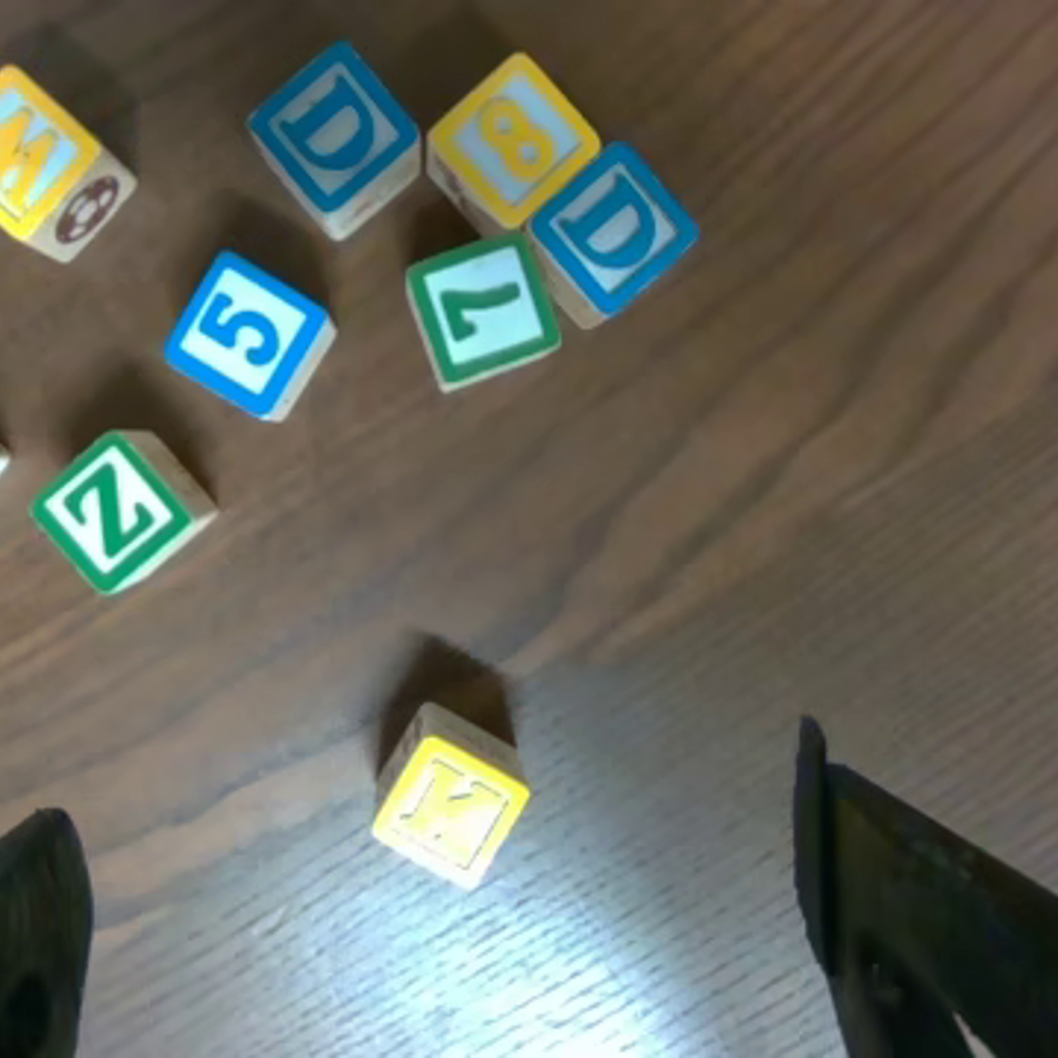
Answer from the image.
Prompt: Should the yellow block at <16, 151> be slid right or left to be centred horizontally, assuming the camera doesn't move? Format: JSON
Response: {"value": "right"}

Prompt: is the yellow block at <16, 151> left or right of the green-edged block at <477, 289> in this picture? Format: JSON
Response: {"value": "left"}

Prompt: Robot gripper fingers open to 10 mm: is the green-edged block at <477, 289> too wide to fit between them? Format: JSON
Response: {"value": true}

